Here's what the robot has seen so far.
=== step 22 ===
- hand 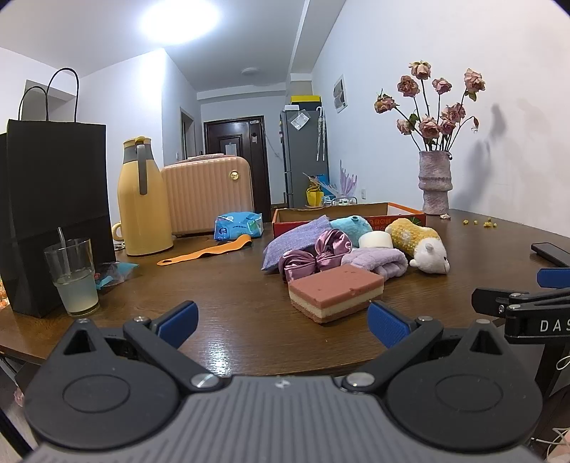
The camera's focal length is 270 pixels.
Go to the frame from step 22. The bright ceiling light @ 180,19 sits 193 centimeters from the camera.
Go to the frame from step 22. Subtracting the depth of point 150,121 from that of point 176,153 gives 62 centimeters.
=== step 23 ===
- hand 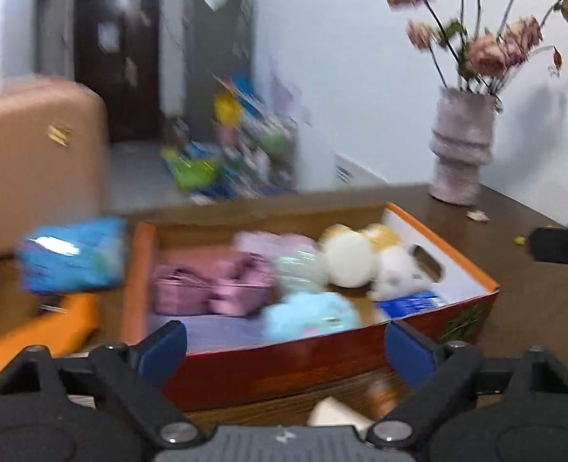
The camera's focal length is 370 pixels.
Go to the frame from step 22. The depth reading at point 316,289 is 29 centimeters.
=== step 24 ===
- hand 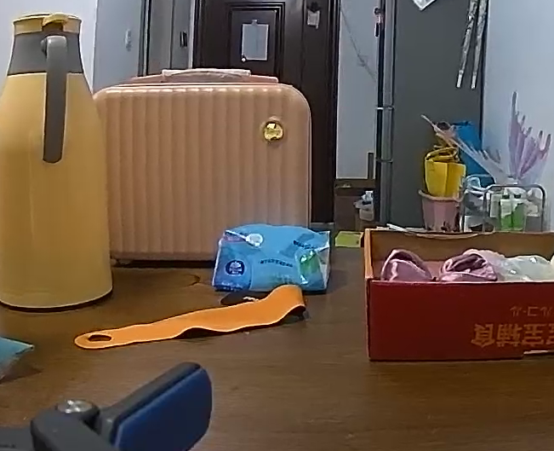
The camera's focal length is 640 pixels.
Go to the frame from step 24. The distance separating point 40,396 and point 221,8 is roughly 489 centimeters.
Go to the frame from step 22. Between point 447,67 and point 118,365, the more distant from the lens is point 447,67.
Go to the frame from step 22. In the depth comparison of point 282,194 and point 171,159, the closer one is point 171,159.
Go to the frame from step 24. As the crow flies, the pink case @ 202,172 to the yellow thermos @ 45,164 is 24 centimeters.
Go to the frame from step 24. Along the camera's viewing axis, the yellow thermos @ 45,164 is 63 centimeters out.
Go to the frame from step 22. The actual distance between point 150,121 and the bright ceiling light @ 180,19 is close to 124 centimeters.
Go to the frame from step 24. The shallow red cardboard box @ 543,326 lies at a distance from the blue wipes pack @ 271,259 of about 33 centimeters.
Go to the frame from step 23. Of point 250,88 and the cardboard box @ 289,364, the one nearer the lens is the cardboard box @ 289,364.
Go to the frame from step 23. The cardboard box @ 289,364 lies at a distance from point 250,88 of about 290 centimeters.
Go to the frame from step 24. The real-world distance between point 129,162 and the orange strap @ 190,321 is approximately 29 centimeters.
